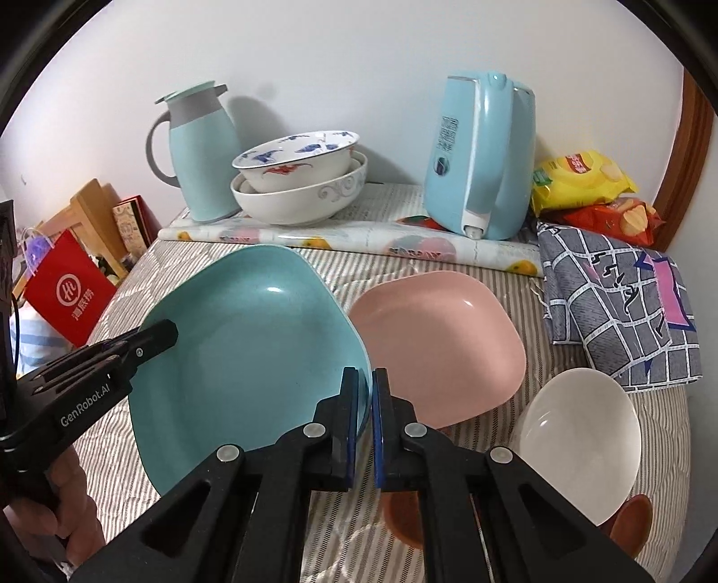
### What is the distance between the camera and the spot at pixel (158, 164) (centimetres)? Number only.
47.0

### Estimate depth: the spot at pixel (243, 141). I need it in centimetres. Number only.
41.4

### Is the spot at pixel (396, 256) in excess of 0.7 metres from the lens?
No

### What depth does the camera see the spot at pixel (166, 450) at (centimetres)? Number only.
11.2

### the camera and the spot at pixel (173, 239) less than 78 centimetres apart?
Yes

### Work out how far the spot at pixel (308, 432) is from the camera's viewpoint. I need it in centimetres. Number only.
7.5

